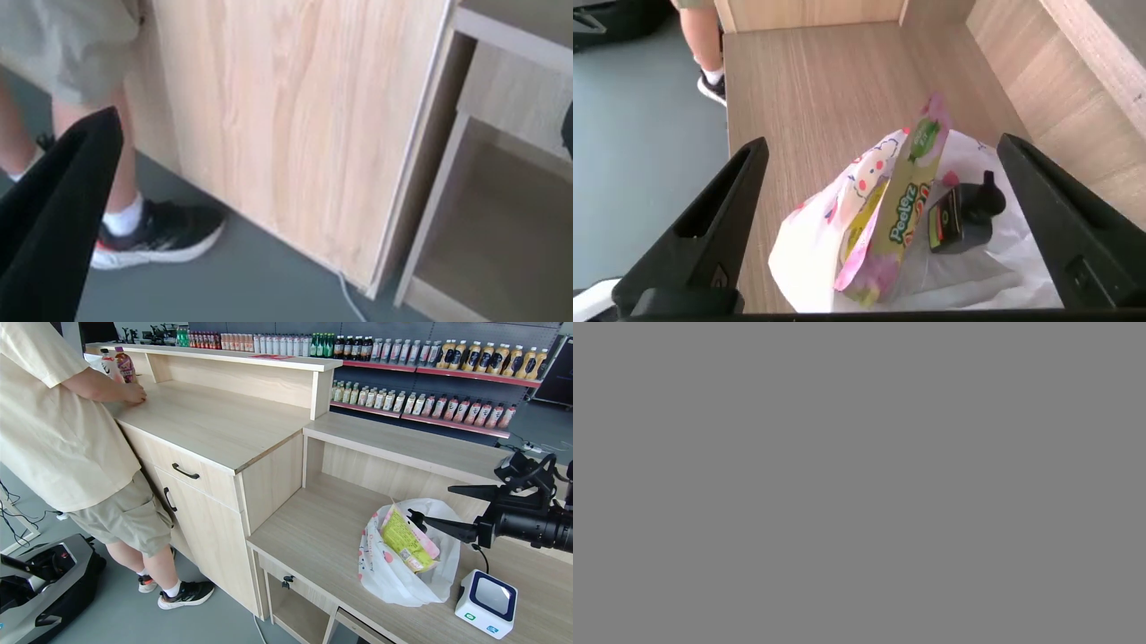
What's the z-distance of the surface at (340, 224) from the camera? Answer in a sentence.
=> The surface at (340, 224) is at a depth of 90.6 centimetres.
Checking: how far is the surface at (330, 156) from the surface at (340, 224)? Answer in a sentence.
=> The 3D distance between the surface at (330, 156) and the surface at (340, 224) comes to 14.7 centimetres.
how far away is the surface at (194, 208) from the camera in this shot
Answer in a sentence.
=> The surface at (194, 208) has a depth from the camera of 109.9 centimetres.
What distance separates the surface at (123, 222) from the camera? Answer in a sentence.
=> The camera is separated from the surface at (123, 222) by 98.7 centimetres.
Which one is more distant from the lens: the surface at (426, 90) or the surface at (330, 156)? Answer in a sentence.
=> Depth comparison of the surface at (426, 90) and the surface at (330, 156): the farther is the surface at (330, 156).
